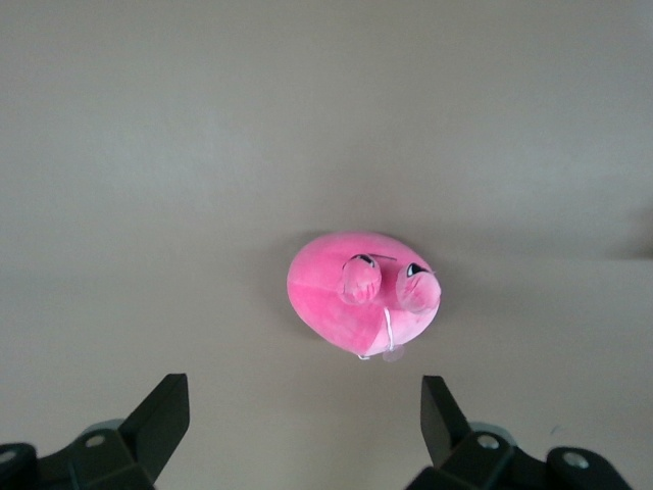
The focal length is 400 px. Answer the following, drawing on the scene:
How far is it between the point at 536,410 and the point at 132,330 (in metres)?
0.61

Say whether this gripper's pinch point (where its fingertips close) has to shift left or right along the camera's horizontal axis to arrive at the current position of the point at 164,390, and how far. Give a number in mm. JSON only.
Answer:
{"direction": "left", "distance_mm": 47}

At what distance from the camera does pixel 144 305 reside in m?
0.56

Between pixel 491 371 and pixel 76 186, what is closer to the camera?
pixel 76 186

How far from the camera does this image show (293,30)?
514mm

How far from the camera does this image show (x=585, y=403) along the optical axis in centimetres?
60.0

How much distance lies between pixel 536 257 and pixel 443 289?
14.1cm

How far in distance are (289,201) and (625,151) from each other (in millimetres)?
475

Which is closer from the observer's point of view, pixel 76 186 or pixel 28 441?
pixel 76 186

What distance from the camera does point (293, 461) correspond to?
0.60m

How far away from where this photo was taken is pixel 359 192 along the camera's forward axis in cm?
54.6

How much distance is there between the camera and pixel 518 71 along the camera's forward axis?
529mm

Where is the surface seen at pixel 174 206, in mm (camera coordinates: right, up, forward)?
(-213, 59, 542)

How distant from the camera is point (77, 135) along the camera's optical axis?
0.53 meters

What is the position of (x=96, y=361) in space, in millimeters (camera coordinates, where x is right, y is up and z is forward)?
(-339, -164, 570)

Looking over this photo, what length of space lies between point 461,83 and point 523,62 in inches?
3.47

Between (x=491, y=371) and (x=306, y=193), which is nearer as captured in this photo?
(x=306, y=193)

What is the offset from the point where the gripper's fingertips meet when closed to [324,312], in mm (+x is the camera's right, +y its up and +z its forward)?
(5, -10, 285)

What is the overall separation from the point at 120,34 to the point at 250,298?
38.8cm

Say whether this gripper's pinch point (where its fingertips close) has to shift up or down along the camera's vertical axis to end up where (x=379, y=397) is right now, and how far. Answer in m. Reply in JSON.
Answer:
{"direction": "down", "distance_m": 0.160}

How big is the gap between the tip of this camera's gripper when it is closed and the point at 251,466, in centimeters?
52.4

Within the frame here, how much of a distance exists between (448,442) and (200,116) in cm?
51.7

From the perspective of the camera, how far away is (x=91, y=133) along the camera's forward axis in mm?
525

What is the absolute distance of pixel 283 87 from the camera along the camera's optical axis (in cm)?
52.4

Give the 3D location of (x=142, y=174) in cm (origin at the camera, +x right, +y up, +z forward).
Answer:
(-25.5, 10.2, 53.5)
